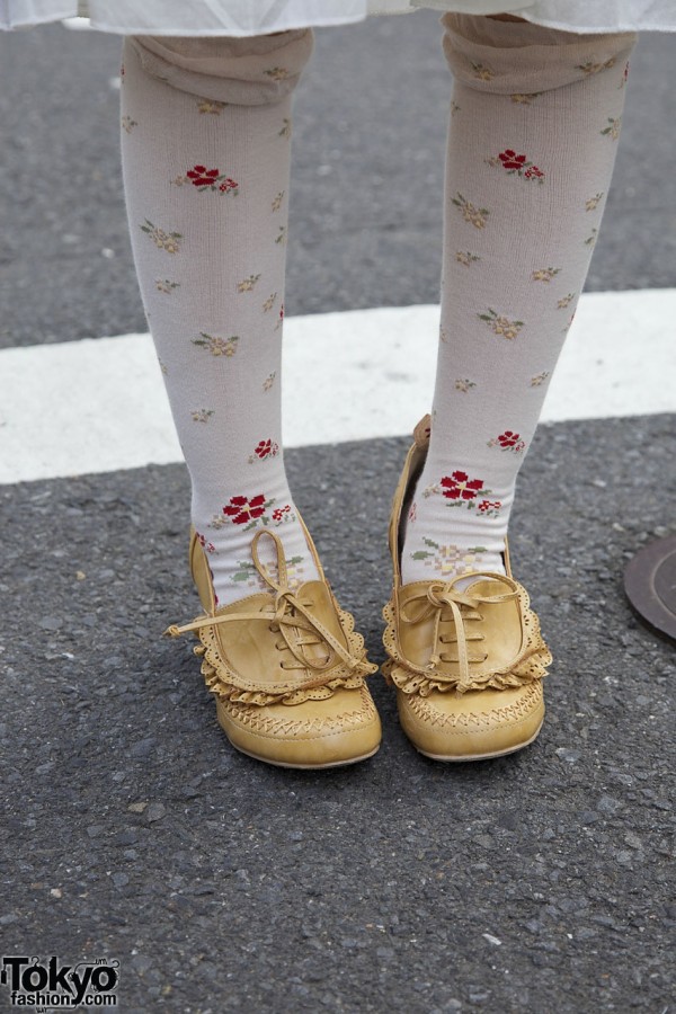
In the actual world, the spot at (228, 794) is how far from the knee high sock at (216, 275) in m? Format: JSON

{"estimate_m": 0.330}

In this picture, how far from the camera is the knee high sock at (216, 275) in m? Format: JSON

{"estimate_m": 1.115}

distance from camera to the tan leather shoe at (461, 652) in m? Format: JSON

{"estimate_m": 1.192}

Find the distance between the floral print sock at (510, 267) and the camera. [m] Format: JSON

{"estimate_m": 1.151}

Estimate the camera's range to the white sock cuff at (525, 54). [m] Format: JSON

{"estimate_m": 1.085}

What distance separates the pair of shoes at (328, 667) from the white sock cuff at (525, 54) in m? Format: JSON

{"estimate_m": 0.402}

